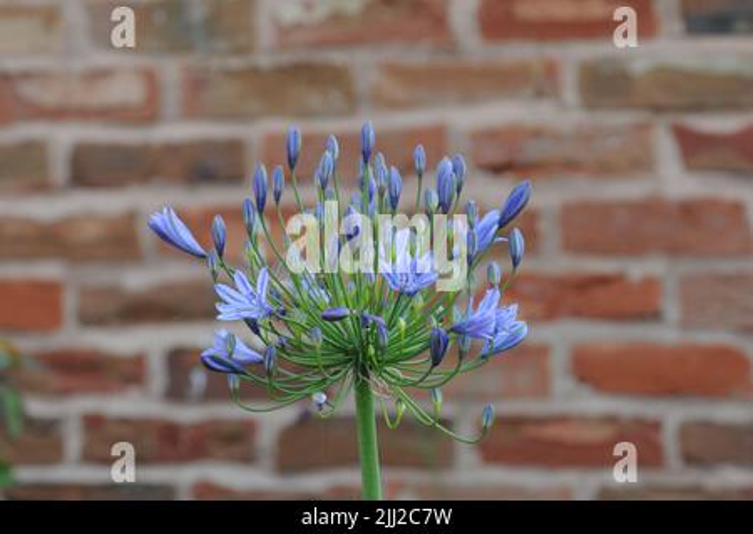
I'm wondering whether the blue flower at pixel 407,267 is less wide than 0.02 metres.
no
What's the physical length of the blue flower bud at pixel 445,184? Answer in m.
Somewhere around 0.029 metres.
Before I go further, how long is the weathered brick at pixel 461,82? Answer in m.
around 0.209 metres
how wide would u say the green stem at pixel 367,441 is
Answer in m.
Approximately 0.009 metres.
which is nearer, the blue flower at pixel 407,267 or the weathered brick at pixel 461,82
The blue flower sits closer.
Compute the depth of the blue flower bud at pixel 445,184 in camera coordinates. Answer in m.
Its depth is about 0.981 metres.
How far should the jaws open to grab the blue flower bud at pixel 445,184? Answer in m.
Somewhere near 0.009 metres.
